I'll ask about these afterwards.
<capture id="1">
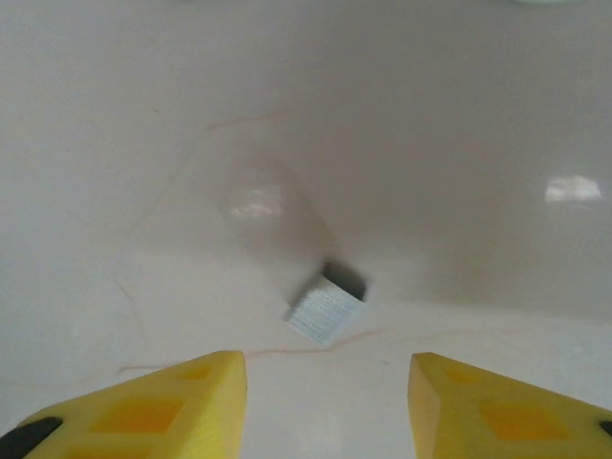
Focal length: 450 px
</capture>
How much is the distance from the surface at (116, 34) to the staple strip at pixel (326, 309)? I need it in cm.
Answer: About 8.1 cm.
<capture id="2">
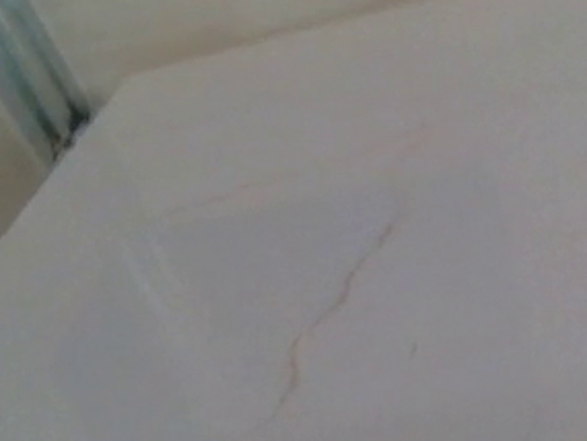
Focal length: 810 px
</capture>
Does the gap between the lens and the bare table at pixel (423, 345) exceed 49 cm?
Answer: no
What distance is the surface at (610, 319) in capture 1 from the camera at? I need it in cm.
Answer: Close to 9.7 cm.
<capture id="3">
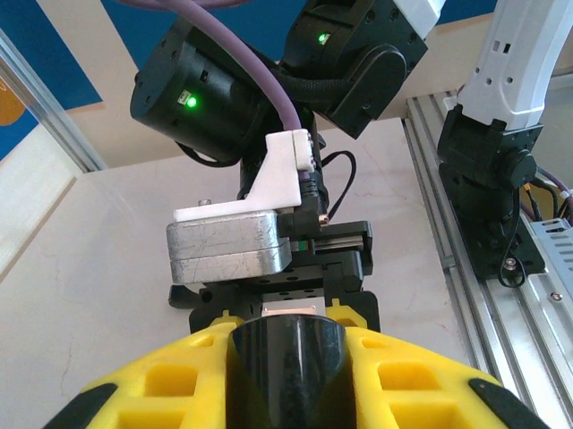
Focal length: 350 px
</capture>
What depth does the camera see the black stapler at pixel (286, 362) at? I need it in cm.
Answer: 6.7 cm.
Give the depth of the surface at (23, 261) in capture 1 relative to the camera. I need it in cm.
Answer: Close to 13.9 cm.
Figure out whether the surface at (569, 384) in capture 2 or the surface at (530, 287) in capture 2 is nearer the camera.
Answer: the surface at (569, 384) in capture 2
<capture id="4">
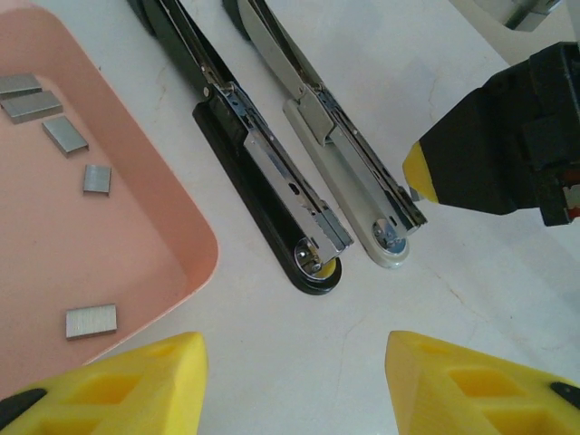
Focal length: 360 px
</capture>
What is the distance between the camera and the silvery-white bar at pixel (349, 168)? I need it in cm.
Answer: That's 27.0 cm.
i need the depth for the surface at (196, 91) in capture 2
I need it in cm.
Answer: Close to 48.5 cm.
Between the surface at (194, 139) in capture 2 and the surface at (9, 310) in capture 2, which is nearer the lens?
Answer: Looks like the surface at (9, 310) in capture 2.
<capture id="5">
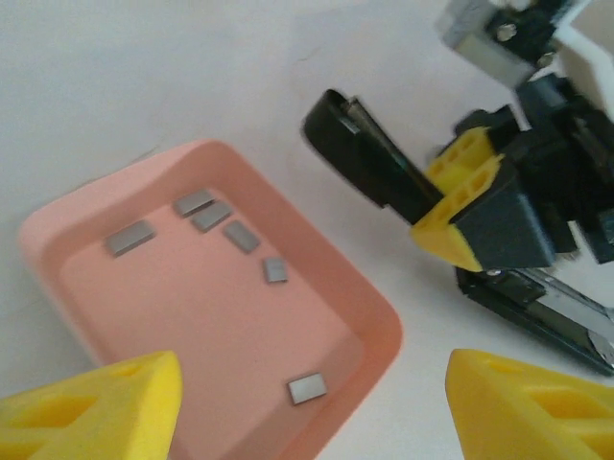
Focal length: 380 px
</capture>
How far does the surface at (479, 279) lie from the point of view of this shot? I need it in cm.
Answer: Estimated at 24.8 cm.
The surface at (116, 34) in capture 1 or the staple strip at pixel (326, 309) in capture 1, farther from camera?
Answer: The staple strip at pixel (326, 309) in capture 1.
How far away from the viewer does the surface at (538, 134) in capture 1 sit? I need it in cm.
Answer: Roughly 8.2 cm.
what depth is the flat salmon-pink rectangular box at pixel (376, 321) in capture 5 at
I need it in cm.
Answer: 21.9 cm, roughly.
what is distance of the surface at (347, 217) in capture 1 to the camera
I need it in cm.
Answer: Approximately 10.1 cm.
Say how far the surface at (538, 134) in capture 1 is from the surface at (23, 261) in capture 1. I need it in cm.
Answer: 14.5 cm or so.
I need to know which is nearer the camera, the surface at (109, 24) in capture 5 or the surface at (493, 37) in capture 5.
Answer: The closer one is the surface at (493, 37) in capture 5.
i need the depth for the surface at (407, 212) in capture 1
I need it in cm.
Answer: Its depth is about 9.7 cm.
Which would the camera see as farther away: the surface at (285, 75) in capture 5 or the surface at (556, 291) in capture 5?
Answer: The surface at (285, 75) in capture 5.
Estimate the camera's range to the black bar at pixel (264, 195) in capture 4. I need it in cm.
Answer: Close to 22.5 cm.
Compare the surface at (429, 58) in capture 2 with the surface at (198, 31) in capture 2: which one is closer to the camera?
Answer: The surface at (429, 58) in capture 2 is closer to the camera.
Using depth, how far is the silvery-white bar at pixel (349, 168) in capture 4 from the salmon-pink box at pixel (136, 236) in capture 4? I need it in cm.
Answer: I get 15.8 cm.
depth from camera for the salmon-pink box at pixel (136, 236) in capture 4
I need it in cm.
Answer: Roughly 18.9 cm.
